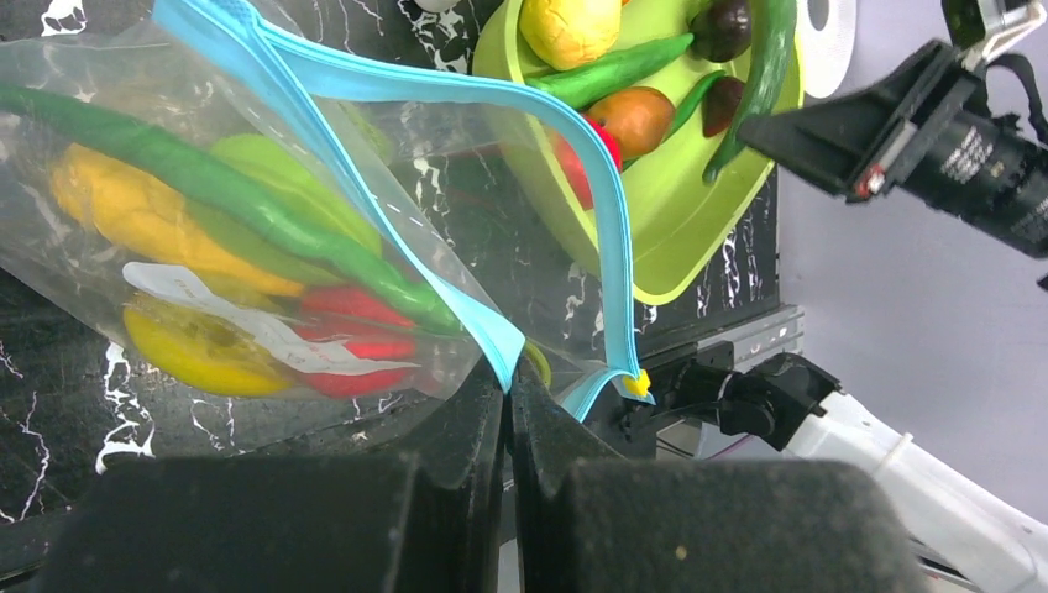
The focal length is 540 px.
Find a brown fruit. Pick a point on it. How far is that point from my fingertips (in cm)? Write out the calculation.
Where the fingertips would meet: pixel (505, 365), depth ≈ 14.9 cm
Brown fruit: pixel (634, 111), depth ≈ 42.2 cm
Ahead = object depth - fingertip depth = 42.2 - 14.9 = 27.3 cm
Right of the fingertips ≈ 9.8 cm
Down from the fingertips ≈ -16.8 cm
Total distance = sqrt(ahead^2 + right^2 + down^2) = sqrt(27.3^2 + 9.8^2 + (-16.8)^2) = 33.5 cm
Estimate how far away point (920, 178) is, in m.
0.343
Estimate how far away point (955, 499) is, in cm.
40.8
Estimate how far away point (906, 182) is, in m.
0.350
